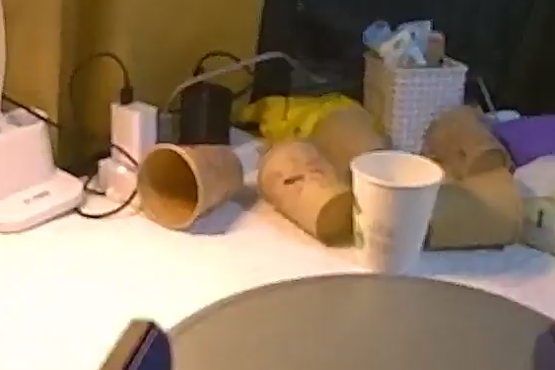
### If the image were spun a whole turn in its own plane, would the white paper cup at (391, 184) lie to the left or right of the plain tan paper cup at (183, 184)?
Right.

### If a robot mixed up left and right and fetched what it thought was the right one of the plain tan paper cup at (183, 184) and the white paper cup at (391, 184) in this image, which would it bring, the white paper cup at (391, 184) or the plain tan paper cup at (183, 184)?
The plain tan paper cup.

